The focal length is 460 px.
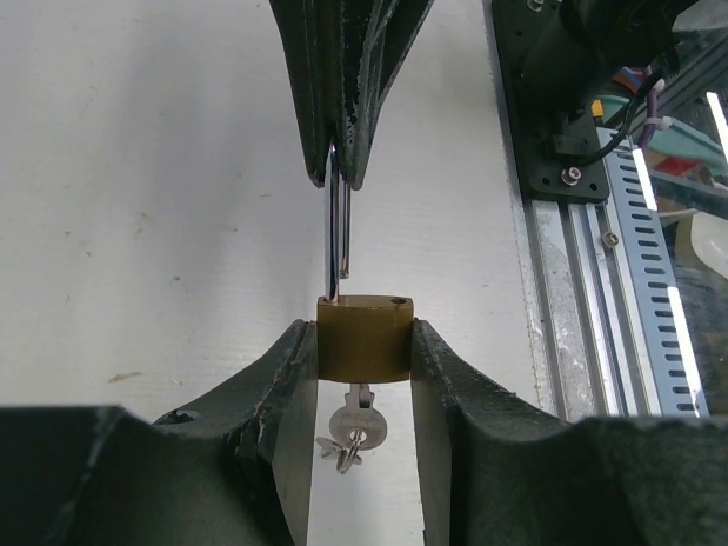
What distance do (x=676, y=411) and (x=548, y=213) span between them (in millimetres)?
156

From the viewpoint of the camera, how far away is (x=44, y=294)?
0.774 feet

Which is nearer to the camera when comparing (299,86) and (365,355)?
(299,86)

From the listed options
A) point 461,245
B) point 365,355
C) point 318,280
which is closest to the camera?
point 365,355

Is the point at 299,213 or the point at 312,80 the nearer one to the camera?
the point at 312,80

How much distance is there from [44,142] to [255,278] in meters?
0.144

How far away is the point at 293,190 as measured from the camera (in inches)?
11.33

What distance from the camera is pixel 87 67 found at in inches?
11.23

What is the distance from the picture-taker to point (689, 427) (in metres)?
0.033

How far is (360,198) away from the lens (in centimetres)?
29.7

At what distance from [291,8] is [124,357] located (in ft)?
0.642

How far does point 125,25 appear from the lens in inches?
11.87

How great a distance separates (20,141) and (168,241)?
0.335 feet

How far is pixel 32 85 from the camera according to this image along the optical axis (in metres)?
0.273

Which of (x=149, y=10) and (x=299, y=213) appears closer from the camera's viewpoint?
(x=299, y=213)

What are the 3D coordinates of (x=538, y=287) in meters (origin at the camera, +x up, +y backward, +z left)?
(-0.010, -0.307, -0.116)

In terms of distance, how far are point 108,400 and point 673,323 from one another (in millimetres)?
359

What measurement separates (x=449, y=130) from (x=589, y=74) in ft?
0.326

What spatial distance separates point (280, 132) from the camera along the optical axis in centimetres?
30.0

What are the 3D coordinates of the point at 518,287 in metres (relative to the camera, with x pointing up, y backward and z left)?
(-0.010, -0.300, -0.101)

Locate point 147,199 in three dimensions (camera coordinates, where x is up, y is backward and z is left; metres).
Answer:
(0.042, -0.265, 0.125)

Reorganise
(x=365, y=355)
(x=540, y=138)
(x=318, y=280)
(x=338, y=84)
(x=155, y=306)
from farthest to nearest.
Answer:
1. (x=540, y=138)
2. (x=318, y=280)
3. (x=155, y=306)
4. (x=365, y=355)
5. (x=338, y=84)

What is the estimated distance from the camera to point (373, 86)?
0.118m
